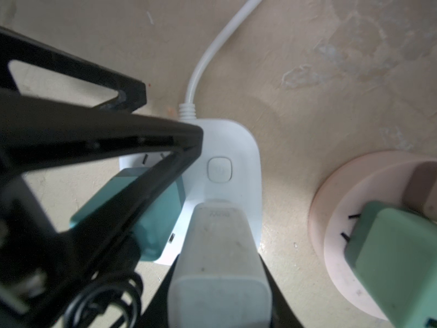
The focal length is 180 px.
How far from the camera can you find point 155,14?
0.437 feet

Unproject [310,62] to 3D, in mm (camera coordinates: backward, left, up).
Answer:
(-125, -63, 65)

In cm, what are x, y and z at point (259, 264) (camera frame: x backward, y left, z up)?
(-6.4, -1.4, -3.2)

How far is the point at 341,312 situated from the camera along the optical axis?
15.7 centimetres

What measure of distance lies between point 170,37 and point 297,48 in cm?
9.1

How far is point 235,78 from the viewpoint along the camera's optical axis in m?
0.134

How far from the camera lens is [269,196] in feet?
0.482

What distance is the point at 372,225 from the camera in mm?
100

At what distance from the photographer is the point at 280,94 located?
0.131 m

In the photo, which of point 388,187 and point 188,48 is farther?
point 188,48

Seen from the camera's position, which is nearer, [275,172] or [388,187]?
[388,187]

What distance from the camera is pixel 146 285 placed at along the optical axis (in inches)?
7.13

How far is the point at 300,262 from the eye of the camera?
0.504ft

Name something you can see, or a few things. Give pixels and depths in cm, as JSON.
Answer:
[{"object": "white plug", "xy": [216, 249], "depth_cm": 6.8}, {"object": "teal plug", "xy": [157, 222], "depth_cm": 8.2}]

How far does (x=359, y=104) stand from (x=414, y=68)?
0.115ft

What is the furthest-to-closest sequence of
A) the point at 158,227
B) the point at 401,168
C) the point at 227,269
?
the point at 401,168, the point at 158,227, the point at 227,269

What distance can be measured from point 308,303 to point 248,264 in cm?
14.5

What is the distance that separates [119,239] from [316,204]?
0.420 feet
